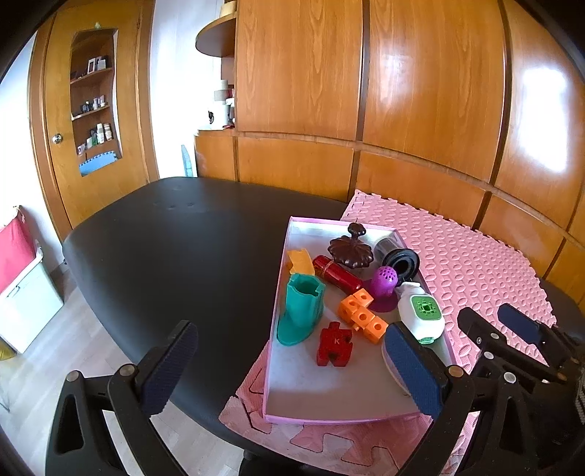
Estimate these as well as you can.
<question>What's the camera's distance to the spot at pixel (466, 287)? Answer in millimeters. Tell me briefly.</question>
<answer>Roughly 294 millimetres.</answer>
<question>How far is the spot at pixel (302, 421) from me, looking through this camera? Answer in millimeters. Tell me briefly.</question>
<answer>Somewhere near 133 millimetres.</answer>
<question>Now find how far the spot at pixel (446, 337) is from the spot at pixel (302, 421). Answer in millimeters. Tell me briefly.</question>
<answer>approx 171 millimetres</answer>
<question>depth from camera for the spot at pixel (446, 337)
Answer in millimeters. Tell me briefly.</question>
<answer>It's about 189 millimetres away.</answer>
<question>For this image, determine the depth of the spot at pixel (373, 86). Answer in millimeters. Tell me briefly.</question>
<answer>It's roughly 395 millimetres from the lens.</answer>
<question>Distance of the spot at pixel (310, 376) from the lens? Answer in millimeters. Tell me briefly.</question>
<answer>It's about 186 millimetres away.</answer>
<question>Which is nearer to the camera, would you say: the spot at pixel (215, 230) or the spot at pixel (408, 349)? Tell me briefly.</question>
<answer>It looks like the spot at pixel (408, 349) is nearer.</answer>
